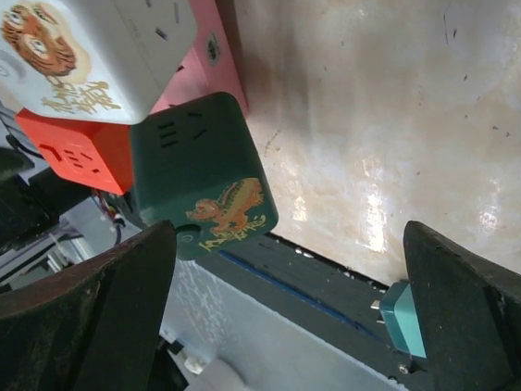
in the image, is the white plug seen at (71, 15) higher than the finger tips Yes.
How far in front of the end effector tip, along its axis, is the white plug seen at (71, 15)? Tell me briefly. Approximately 26 mm.
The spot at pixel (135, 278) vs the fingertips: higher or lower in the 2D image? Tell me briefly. The spot at pixel (135, 278) is lower in the 2D image.
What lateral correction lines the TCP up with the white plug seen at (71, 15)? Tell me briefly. Roughly 62 mm to the left.
